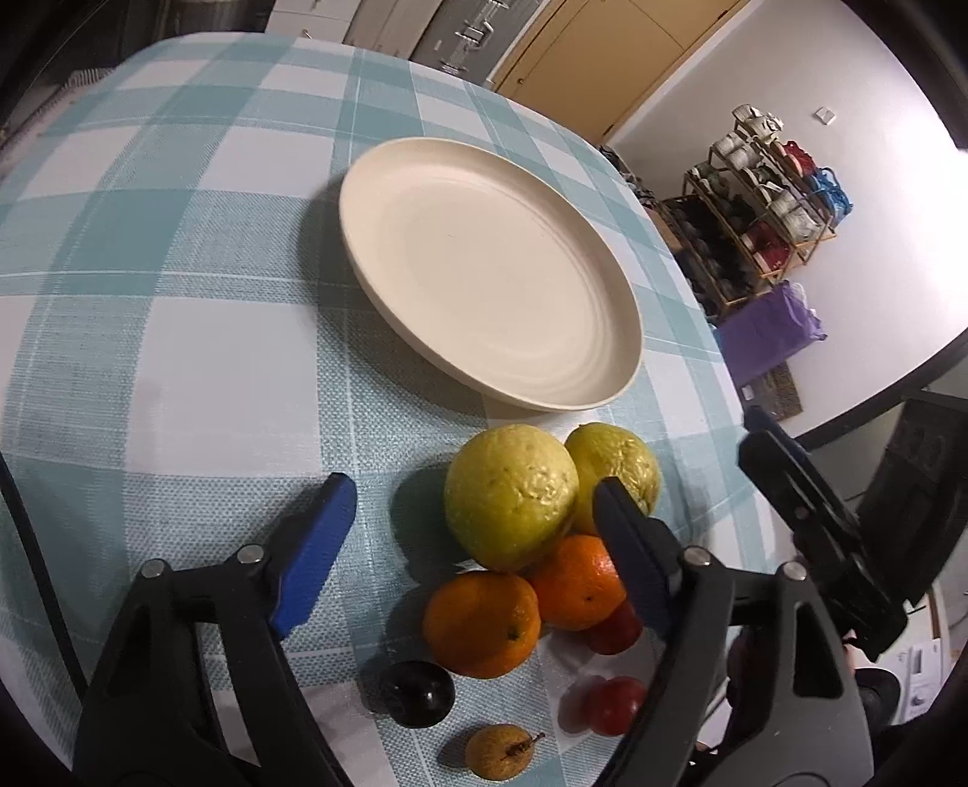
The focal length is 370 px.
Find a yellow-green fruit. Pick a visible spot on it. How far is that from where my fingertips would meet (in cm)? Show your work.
Where the fingertips would meet: at (473, 476), depth ≈ 13.1 cm
Yellow-green fruit: at (512, 479), depth ≈ 11.4 cm
Ahead = object depth - fingertip depth = 11.4 - 13.1 = -1.7 cm
Right of the fingertips ≈ 1.2 cm
Down from the fingertips ≈ -0.3 cm
Distance = √(ahead² + right² + down²) = √((-1.7)² + 1.2² + (-0.3)²) = 2.1 cm
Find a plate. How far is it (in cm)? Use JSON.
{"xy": [478, 263], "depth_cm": 20.7}
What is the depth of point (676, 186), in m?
1.757
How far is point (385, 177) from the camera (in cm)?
18.6
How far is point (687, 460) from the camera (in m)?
0.240
